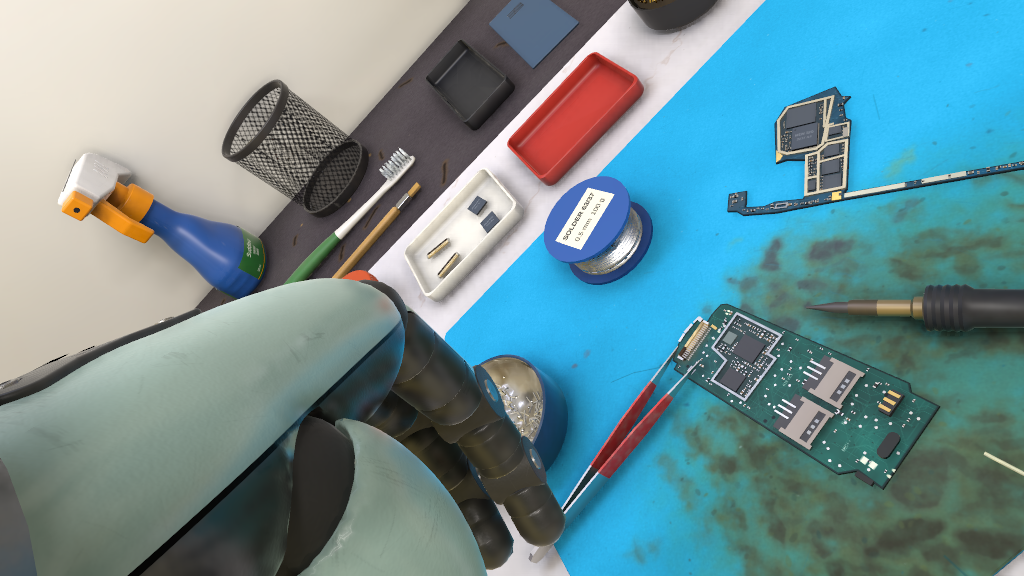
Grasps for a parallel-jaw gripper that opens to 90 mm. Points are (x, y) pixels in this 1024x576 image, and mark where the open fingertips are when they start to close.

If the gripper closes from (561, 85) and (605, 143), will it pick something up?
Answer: Yes

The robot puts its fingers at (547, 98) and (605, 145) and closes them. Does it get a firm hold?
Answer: Yes

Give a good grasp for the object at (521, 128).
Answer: [[508, 129], [568, 116]]

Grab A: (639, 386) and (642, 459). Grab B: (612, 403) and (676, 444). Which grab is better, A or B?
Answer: B

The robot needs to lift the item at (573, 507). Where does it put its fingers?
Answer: [[617, 400], [666, 444]]

